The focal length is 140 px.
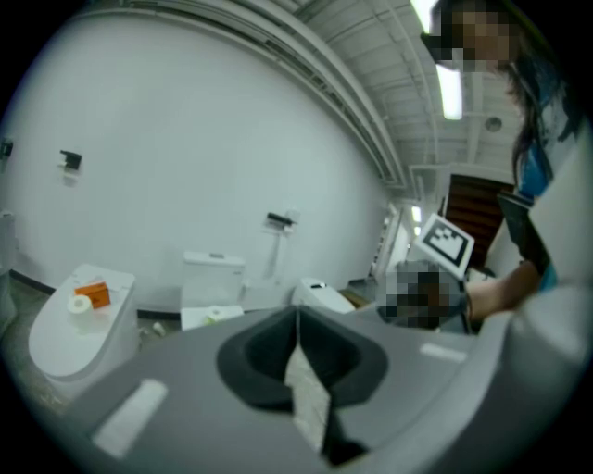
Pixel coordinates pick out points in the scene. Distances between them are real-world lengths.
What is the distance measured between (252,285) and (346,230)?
5.147 feet

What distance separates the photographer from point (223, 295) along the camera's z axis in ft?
2.580

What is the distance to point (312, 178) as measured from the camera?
58.12 inches

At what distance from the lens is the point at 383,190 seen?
279.5 cm

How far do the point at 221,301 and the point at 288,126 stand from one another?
1598 millimetres

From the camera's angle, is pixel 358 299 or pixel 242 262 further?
pixel 358 299

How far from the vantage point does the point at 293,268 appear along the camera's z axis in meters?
1.570

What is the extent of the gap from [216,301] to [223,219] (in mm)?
605

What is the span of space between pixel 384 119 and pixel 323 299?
2340 mm

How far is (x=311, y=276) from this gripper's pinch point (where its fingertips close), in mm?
1771

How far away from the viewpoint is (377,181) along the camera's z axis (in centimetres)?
253.5

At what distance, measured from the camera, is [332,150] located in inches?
62.00

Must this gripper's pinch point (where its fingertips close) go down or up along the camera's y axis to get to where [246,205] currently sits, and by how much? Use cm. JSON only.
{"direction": "up", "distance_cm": 31.8}

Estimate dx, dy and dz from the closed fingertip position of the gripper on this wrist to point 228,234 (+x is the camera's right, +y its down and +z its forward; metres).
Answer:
(-0.571, -0.069, 0.958)

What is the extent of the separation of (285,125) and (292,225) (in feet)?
3.311

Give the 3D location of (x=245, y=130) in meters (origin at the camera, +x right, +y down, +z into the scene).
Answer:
(-0.433, -0.873, 0.950)

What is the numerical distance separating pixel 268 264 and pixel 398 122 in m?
2.666

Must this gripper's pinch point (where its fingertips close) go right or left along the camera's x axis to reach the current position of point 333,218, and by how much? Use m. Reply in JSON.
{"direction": "right", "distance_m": 0.467}

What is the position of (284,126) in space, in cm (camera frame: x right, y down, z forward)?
(-12.3, -106.7, 113.9)

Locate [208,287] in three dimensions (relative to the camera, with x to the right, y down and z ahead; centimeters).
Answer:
(-52.0, 29.9, 71.4)

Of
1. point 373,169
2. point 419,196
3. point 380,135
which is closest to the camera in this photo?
point 380,135

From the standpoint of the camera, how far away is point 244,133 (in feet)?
3.119

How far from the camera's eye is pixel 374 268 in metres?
3.372

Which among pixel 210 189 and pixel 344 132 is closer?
pixel 210 189

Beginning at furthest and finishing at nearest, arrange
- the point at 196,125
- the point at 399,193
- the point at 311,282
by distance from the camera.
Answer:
the point at 399,193 → the point at 311,282 → the point at 196,125

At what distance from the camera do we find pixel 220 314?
0.580m

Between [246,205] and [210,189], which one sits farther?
[246,205]
